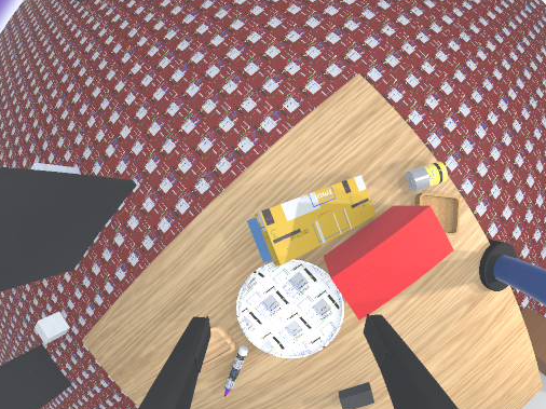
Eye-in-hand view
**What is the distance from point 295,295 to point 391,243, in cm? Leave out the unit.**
19.6

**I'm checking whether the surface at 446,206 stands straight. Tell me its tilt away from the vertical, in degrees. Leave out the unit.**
90

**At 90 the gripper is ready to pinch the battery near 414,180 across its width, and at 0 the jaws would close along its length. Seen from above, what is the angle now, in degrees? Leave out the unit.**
18

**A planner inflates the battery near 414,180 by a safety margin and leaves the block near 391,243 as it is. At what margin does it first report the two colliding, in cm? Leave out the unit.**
3.7

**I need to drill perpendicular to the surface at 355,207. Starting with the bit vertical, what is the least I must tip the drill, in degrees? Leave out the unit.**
35

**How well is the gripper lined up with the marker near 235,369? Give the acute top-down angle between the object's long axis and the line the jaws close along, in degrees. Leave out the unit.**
70

